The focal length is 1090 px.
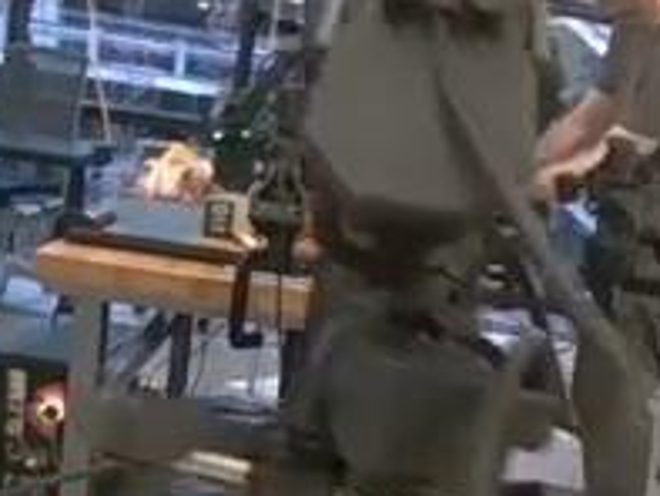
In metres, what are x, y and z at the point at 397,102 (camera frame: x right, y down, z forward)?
(0.019, -0.039, 0.307)

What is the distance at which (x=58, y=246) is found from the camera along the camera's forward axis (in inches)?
78.11

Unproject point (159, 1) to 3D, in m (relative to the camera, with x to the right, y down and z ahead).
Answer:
(-0.637, -0.918, 4.352)

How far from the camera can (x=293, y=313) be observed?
6.039ft

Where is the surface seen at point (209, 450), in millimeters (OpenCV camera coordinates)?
(-39, 67, 357)

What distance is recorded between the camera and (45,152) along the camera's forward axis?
3.965 meters

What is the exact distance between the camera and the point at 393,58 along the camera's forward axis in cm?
31.1

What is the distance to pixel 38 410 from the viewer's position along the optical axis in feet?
8.210

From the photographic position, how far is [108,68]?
4.354 metres

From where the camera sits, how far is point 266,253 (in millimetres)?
1987

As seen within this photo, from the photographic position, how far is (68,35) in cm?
443.3

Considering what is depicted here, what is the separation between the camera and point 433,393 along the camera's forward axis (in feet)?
1.062
